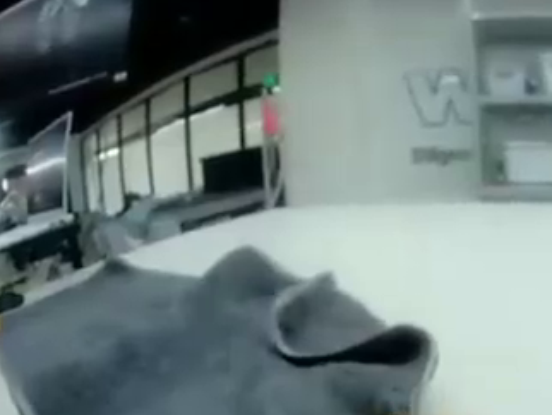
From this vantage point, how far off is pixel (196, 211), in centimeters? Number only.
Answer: 259.7
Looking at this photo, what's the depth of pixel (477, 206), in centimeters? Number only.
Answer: 92.6
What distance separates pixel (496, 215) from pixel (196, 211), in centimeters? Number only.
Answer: 214.8
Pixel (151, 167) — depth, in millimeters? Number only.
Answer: 5067
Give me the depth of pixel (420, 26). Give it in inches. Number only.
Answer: 99.0
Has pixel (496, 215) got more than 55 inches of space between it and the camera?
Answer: Nope
